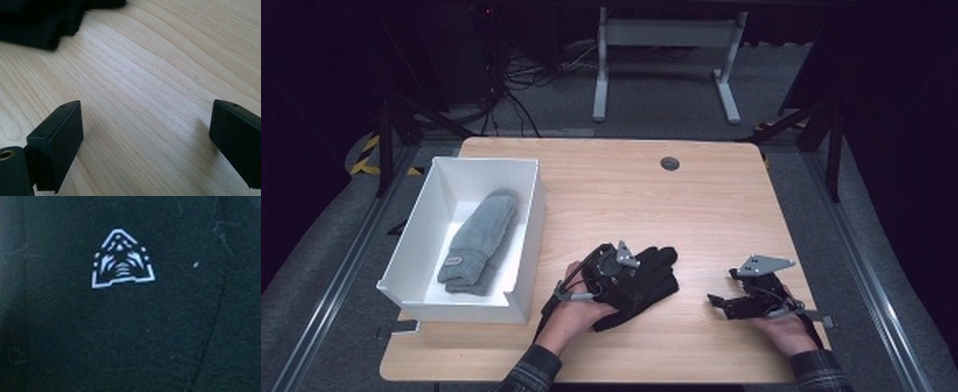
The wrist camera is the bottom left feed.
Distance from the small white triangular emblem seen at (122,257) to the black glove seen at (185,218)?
20 mm
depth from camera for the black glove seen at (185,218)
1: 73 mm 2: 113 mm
2
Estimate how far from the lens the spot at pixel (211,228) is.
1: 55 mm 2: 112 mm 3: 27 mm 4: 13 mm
2
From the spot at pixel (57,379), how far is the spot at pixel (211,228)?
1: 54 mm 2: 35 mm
1
